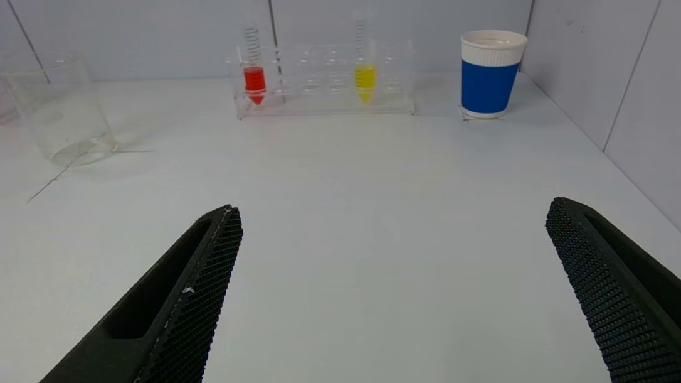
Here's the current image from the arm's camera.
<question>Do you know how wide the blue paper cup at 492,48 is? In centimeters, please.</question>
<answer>6.3 centimeters</answer>
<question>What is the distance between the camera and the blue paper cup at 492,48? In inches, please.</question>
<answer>18.1 inches</answer>
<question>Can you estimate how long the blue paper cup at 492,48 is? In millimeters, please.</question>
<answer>112 millimeters</answer>
